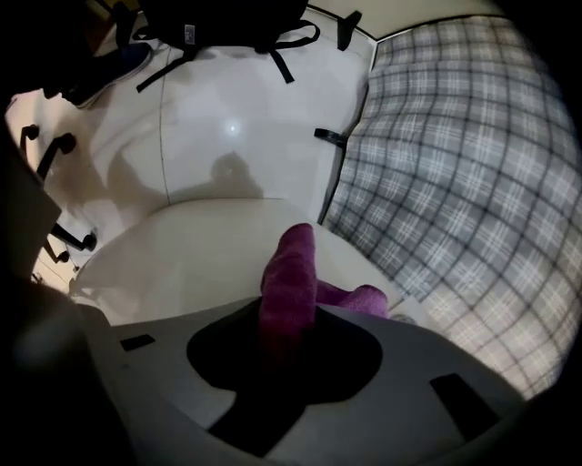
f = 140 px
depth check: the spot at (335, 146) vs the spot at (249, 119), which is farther spot at (335, 146)
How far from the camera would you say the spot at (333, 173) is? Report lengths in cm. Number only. 46.1
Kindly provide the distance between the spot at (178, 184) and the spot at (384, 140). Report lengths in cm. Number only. 57.7
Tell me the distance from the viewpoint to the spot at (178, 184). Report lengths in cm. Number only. 32.4
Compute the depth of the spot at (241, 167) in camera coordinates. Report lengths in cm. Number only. 36.3
